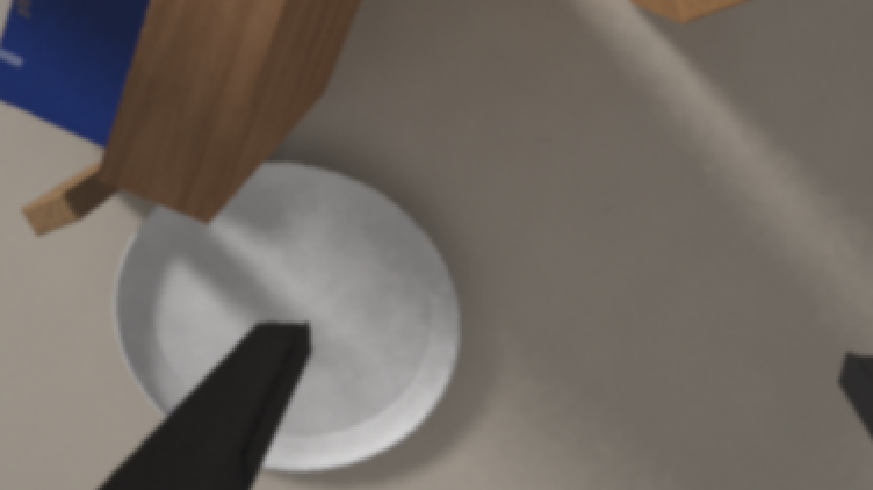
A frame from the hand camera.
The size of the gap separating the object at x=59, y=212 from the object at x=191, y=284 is 0.5 inches.
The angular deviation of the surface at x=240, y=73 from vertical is 90 deg.
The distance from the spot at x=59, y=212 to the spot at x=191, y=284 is 2.8 inches.
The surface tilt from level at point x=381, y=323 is 0 deg.
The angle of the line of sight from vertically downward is 22 deg.
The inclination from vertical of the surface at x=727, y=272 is 90 deg.
